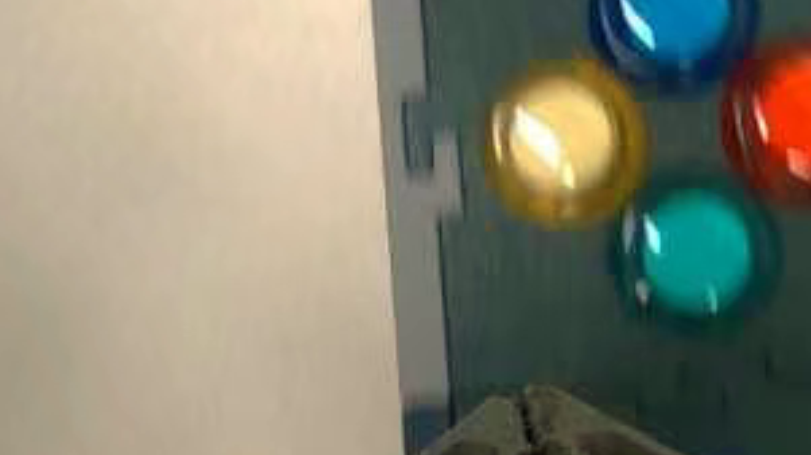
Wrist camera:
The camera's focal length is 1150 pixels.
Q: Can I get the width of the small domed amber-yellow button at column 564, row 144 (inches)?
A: around 1.2 in
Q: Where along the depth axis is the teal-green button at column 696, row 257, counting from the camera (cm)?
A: around 21.9 cm
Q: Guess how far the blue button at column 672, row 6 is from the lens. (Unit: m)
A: around 0.221 m
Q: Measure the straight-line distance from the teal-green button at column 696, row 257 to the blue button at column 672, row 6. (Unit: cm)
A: around 4.8 cm
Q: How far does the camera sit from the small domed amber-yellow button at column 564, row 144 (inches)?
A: around 8.8 in
